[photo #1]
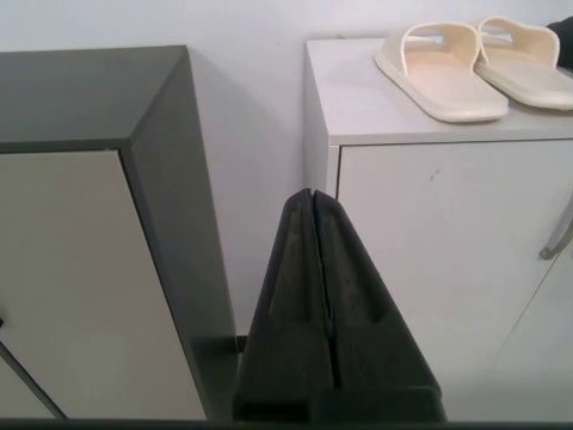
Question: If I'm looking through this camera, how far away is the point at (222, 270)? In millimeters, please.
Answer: 722

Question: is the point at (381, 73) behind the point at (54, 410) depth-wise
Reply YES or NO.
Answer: NO

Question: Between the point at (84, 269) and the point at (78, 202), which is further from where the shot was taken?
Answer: point at (84, 269)

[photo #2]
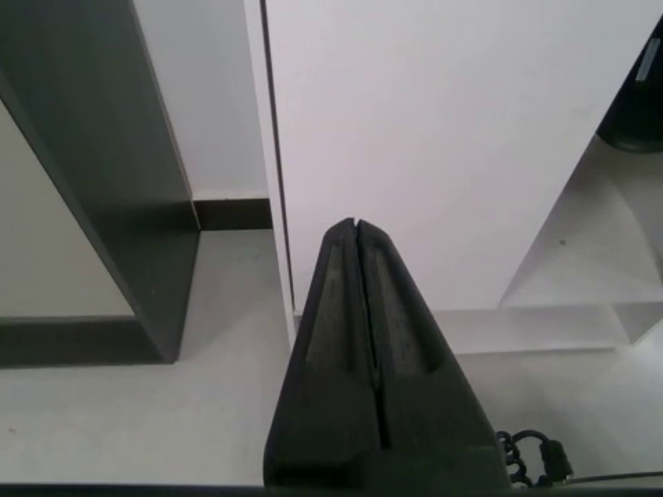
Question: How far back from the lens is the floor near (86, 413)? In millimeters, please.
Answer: 532

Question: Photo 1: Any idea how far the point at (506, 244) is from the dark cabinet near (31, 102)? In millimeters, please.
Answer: 469

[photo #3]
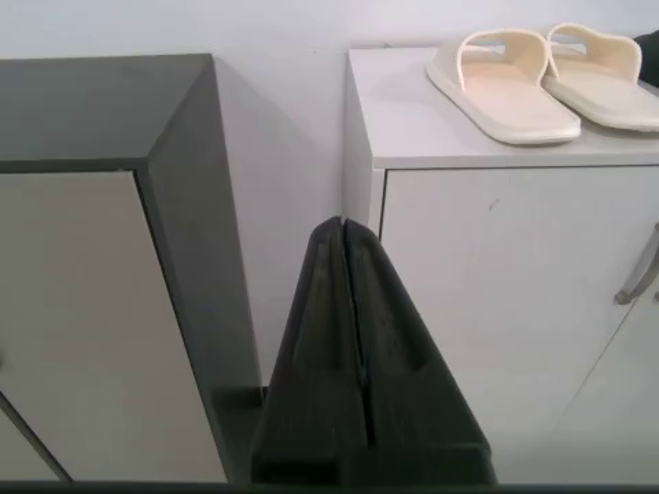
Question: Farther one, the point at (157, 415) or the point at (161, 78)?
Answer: point at (157, 415)

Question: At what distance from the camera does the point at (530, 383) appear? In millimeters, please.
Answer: 477

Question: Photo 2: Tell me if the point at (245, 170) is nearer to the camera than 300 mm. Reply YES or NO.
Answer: NO

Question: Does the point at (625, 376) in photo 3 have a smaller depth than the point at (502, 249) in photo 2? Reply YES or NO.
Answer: NO

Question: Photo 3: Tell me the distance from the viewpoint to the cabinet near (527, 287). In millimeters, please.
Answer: 389

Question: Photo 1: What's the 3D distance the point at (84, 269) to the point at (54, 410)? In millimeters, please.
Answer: 339

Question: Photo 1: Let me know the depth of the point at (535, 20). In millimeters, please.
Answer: 510

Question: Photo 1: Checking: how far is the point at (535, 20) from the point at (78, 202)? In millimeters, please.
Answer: 589

